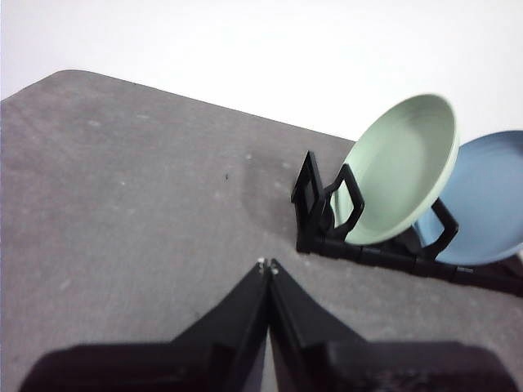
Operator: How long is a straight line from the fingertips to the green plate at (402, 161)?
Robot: 38.2 cm
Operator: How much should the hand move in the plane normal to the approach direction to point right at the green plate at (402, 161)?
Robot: right: 16.9 cm / down: 5.0 cm
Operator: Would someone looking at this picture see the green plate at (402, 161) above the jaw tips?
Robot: yes
